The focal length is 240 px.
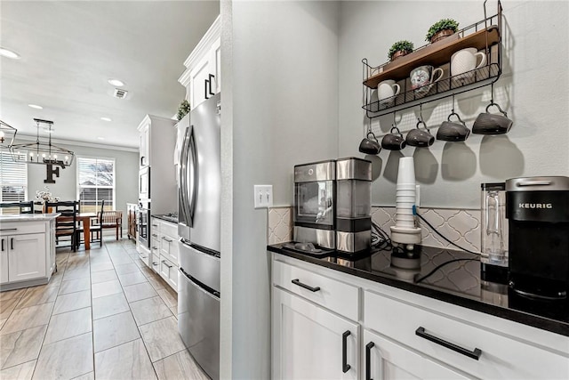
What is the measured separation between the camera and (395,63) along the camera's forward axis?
1327 mm

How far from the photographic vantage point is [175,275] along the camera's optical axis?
280cm

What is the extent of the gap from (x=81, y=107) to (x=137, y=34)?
2.78m

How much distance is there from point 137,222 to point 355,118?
4.56 m

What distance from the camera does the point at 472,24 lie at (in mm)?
1158

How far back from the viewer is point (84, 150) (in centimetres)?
687

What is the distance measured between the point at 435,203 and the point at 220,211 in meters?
1.13

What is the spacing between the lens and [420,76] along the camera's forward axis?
125 cm

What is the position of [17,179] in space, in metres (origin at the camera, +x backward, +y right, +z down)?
(-5.98, -6.59, -0.26)

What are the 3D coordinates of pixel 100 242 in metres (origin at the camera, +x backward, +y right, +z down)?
(-5.57, -4.22, 1.21)

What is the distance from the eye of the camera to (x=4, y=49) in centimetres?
247

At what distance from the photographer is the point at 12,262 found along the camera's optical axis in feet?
9.66

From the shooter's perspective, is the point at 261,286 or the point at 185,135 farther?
the point at 185,135

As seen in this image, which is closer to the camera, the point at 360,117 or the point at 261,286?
the point at 261,286

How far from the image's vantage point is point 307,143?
149 cm

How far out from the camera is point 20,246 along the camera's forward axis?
3006mm

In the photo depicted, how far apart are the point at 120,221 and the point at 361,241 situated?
705 cm

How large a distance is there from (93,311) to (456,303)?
316cm

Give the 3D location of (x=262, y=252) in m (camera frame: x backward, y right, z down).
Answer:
(-1.26, -0.11, 0.32)

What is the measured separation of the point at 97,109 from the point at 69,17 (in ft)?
8.50

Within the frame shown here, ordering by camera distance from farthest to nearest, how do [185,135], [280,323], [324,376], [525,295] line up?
[185,135], [280,323], [324,376], [525,295]

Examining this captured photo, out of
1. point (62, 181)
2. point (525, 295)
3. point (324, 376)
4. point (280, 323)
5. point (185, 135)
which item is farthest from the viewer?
point (62, 181)
